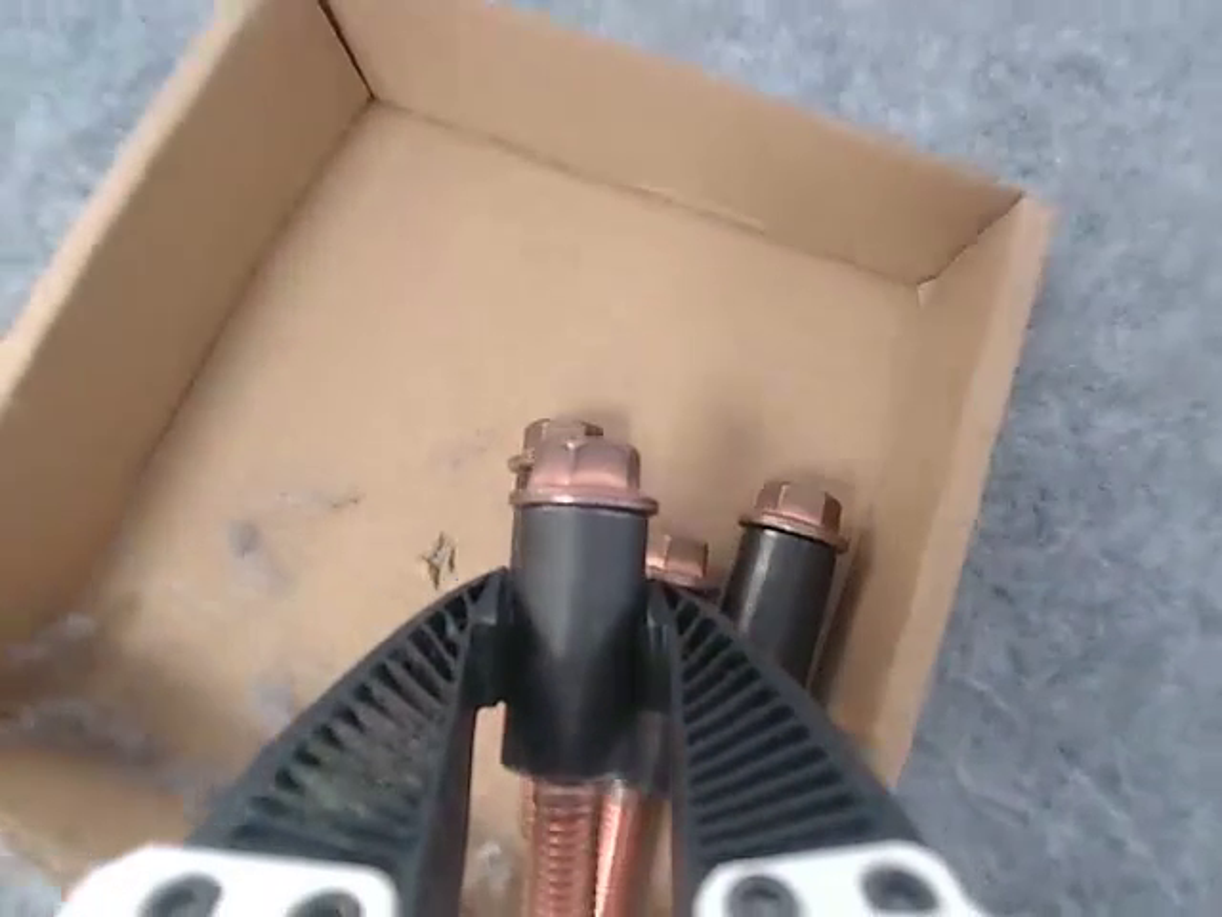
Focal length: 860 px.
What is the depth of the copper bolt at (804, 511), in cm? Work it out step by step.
Real size ~ 1.7 cm
Opposite edges: (756, 497), (840, 522)
Size in pixels = sqrt((840 - 756)**2 + (522 - 497)**2) = 88 px
Distance from the camera = focal length * real size / size in pixels = 860 * 1.7 / 88 = 16.6 cm
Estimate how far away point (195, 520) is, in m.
0.182
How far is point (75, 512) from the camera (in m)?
0.167
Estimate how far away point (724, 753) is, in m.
0.091
